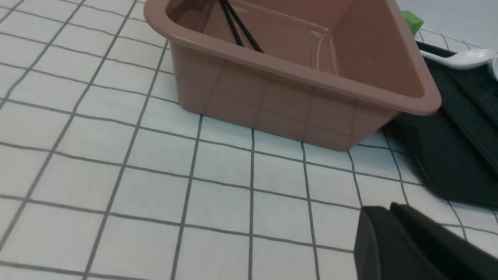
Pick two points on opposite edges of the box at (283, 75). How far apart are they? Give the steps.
Actual span ~ 20.4 cm
Edge pixels: (174, 75), (431, 75)
Apparent span = 431 - 174 = 257 px
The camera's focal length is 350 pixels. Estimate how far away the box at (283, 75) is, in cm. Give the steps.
Depth = focal length * actual span / apparent span = 350 * 20.4 / 257 = 27.8 cm
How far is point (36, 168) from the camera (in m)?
0.229
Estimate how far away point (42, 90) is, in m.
0.275
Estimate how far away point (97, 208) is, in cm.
22.2
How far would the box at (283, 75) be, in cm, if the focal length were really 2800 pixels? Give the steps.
Depth = focal length * actual span / apparent span = 2800 * 20.4 / 257 = 222.3 cm
